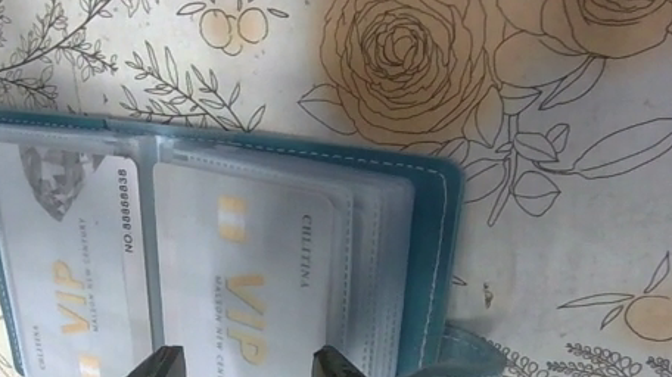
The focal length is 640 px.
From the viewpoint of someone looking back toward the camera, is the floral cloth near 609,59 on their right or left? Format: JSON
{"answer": "left"}

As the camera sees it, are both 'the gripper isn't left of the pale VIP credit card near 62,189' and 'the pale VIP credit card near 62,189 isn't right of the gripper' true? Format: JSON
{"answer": "yes"}

